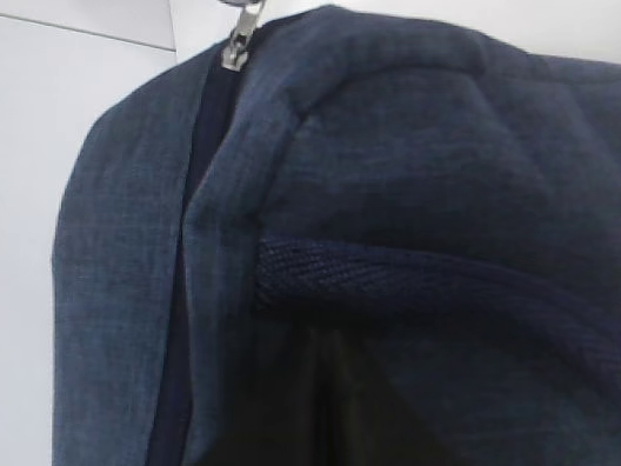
the surface at column 571, row 41 observed depth - 22.2 centimetres
the surface at column 334, row 399 depth from viewpoint - 9.0 centimetres
distance from the surface at column 374, row 454 to the surface at column 352, row 381 - 1.9 centimetres
distant one of the surface at column 159, row 30, the surface at column 38, row 386 - the surface at column 159, row 30
farther object (the surface at column 352, row 381 | the surface at column 55, row 52) - the surface at column 55, row 52
the surface at column 374, row 454 observed depth - 7.4 centimetres
spatial distance the surface at column 571, row 41 to the surface at column 334, row 399 - 19.1 centimetres
